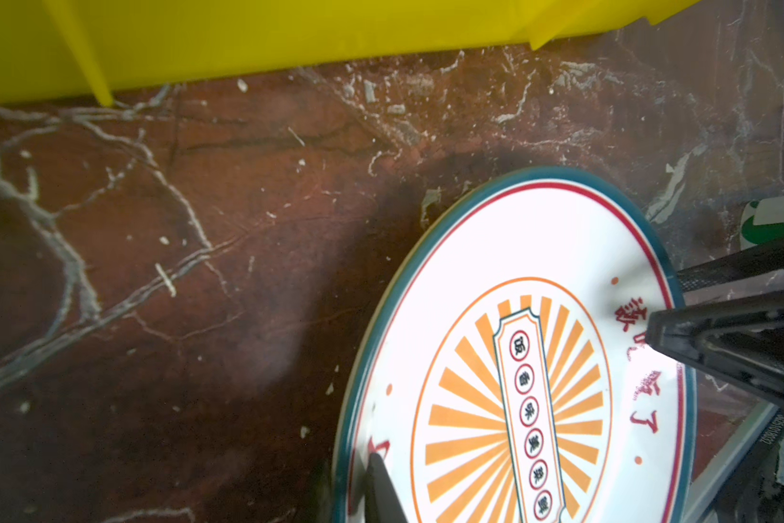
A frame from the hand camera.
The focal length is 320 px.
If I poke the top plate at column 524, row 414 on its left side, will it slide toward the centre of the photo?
No.
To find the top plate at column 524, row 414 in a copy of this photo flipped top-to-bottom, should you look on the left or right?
Right.
